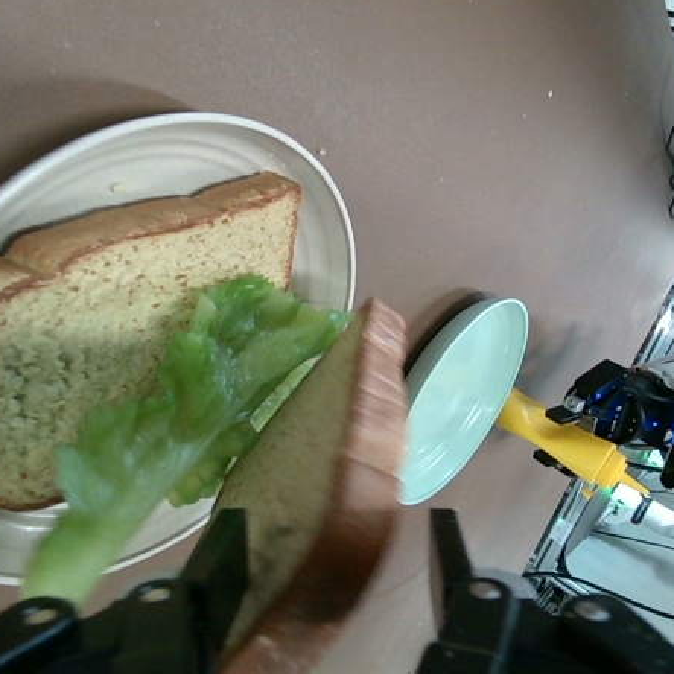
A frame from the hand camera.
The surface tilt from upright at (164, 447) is 65 deg.
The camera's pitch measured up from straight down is 57 deg.
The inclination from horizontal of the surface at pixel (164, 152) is 40 deg.
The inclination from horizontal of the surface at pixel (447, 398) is 1 deg.
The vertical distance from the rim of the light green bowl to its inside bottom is 0.8 inches.
